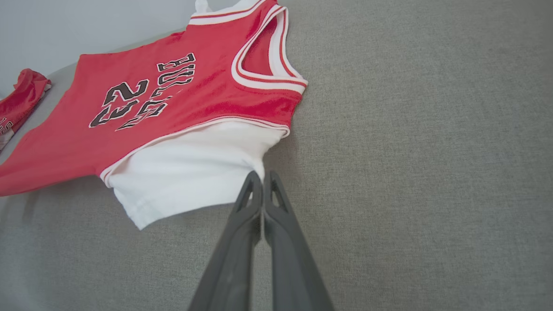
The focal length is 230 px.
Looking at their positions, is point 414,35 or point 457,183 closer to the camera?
point 457,183

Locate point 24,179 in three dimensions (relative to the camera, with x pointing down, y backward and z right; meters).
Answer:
(0.028, -0.247, -0.290)

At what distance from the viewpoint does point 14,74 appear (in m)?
0.756

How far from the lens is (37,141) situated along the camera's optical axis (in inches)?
12.75

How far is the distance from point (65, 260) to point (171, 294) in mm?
149

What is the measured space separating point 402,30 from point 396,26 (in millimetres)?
12

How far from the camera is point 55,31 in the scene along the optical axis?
2.038ft

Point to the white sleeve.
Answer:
(191, 172)

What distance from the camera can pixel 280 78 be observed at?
243 millimetres

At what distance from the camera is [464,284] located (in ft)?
0.484

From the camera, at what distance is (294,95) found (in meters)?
0.231

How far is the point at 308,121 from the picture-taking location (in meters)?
0.221

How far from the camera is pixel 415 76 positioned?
0.217 meters

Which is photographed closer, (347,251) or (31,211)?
(347,251)

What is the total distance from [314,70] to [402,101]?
0.308ft

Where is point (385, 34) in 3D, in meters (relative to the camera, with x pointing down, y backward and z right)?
(-0.134, -0.255, 0.121)

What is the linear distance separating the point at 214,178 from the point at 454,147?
18.1cm
